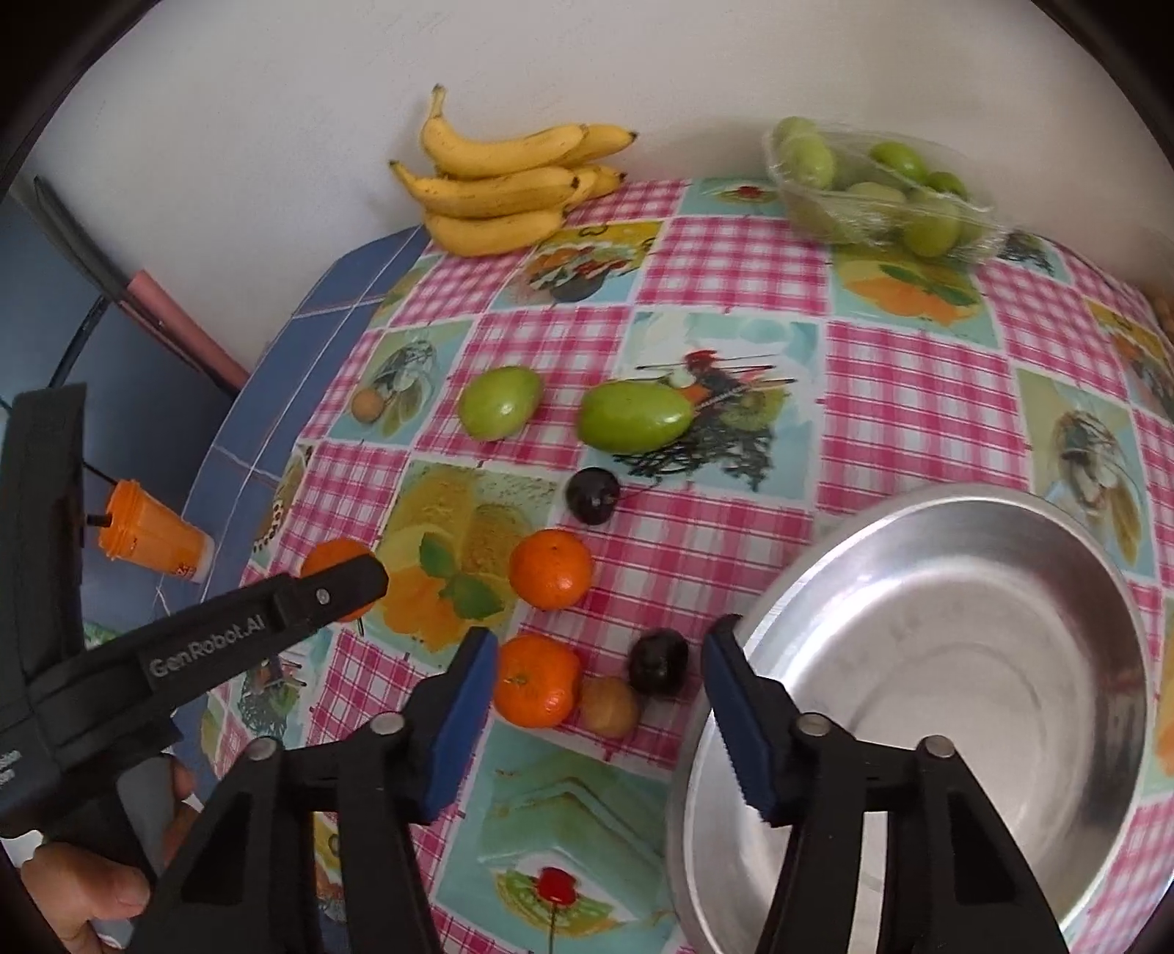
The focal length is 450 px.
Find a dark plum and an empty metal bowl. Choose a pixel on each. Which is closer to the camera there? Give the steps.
Dark plum: at (659, 663), depth ~ 16.2 cm
Empty metal bowl: at (918, 507), depth ~ 14.0 cm
Comparison: 14.0 < 16.2
Answer: empty metal bowl
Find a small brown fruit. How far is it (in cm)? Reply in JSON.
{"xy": [610, 707], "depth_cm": 16.2}
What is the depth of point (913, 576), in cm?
15.6
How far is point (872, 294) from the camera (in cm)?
21.8
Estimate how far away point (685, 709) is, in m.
0.17
